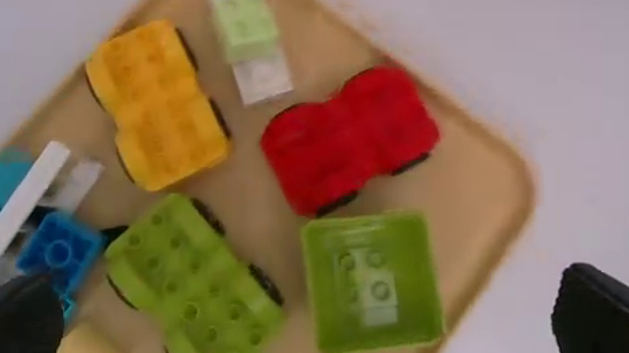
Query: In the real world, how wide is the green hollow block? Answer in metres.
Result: 0.066
